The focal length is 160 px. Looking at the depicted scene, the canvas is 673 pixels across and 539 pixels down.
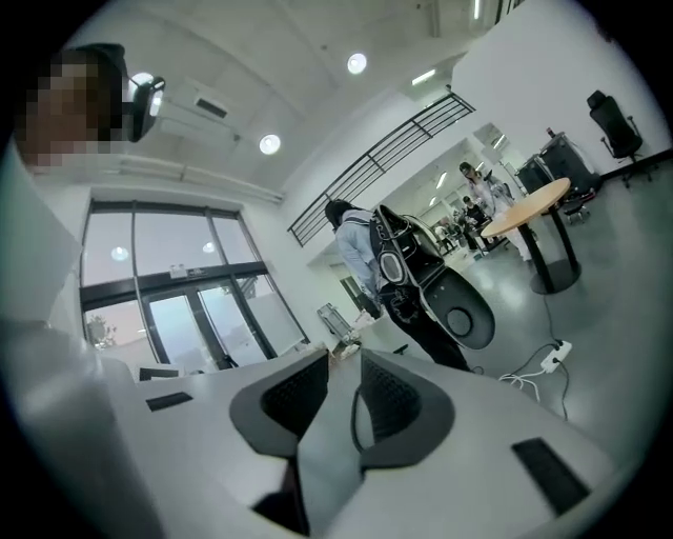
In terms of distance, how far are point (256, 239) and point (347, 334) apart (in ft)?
10.49

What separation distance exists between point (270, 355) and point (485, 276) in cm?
380.9

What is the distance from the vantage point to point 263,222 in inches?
152.12

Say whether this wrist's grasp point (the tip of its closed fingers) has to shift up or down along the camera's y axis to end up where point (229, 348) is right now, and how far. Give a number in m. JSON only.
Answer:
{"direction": "down", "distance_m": 1.169}

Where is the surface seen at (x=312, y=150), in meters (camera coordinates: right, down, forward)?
(-0.831, -3.516, 3.924)

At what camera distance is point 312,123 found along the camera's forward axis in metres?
3.35

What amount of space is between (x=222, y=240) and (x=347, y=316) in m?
3.81

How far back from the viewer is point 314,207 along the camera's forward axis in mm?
4174

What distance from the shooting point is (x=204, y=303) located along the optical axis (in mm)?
2069

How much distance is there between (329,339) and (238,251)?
2.92 m

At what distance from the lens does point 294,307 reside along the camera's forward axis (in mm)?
3375

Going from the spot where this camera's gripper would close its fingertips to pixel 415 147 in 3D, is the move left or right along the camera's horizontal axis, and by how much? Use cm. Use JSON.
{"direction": "right", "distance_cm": 168.6}

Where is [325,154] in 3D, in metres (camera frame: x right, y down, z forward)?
(-0.446, -3.271, 3.851)

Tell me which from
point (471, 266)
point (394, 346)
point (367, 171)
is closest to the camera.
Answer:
point (394, 346)

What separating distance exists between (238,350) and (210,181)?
3581 millimetres

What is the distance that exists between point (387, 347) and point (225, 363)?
2.42 meters

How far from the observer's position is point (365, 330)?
3691mm

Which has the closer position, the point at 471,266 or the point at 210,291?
the point at 210,291

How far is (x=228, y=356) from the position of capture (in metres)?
1.89

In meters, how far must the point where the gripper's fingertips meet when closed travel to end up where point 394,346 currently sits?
2.34

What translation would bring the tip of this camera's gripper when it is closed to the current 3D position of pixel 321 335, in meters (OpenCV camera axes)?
(-0.444, 1.399, 3.289)

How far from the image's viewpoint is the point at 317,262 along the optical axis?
4.81m

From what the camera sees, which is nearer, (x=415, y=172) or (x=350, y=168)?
(x=415, y=172)

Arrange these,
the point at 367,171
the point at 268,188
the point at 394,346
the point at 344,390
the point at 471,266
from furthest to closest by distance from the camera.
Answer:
the point at 268,188 → the point at 367,171 → the point at 471,266 → the point at 394,346 → the point at 344,390

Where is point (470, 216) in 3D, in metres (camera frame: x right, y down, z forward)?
(3.025, -1.274, 2.996)

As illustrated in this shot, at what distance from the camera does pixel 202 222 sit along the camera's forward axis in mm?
2764

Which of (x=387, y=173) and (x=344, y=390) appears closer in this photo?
(x=344, y=390)
